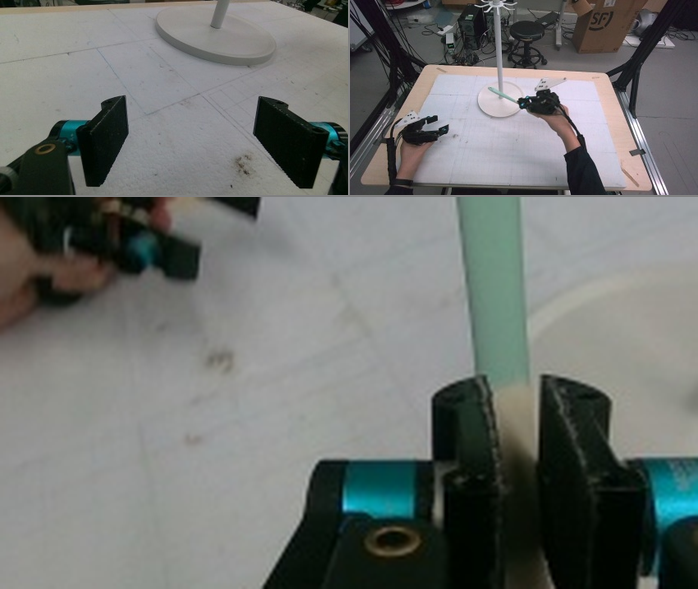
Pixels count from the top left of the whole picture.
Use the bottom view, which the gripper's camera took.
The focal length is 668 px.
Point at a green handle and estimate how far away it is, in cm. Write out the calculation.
Pixel: (491, 214)
Endpoints: (461, 228), (522, 222)
Size in the image = √((522 − 461)² + (228 − 222)²) = 61 px
Real size ≈ 1.1 cm
Depth = focal length × real size ÷ size in the image = 668 × 1.1 ÷ 61 = 12.0 cm
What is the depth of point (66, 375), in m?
0.361
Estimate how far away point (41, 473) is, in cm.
31.4
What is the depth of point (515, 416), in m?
0.106
